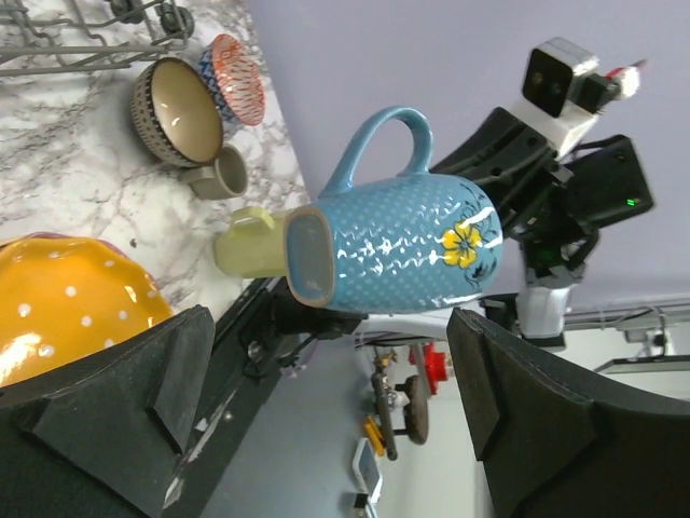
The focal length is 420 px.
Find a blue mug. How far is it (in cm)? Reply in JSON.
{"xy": [405, 243], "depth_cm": 20.3}
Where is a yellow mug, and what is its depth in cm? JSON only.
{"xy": [248, 253], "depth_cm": 52.5}
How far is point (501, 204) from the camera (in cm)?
30.7
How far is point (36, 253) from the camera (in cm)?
28.5
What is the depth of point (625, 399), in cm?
6.8
